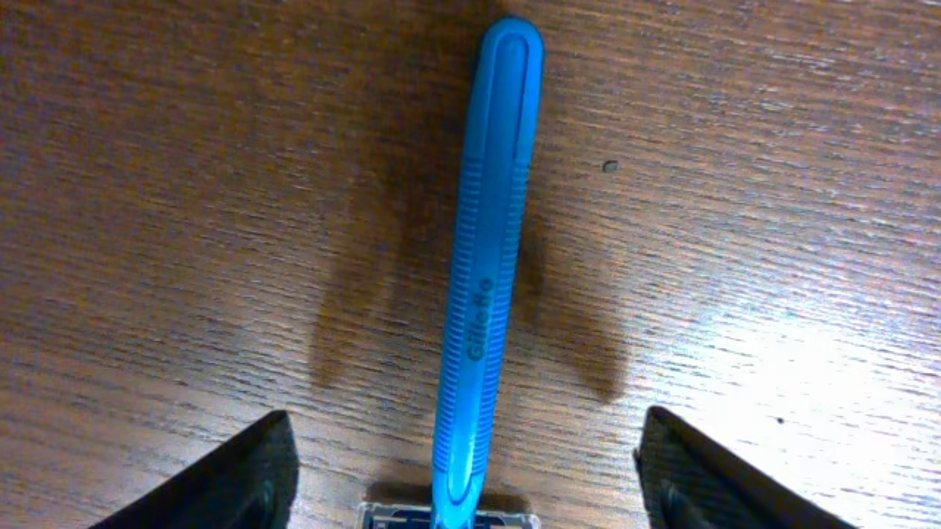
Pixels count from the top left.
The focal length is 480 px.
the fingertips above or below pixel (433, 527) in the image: above
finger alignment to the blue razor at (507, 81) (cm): right 1; up 7
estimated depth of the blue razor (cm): 7
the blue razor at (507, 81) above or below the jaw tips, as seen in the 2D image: above
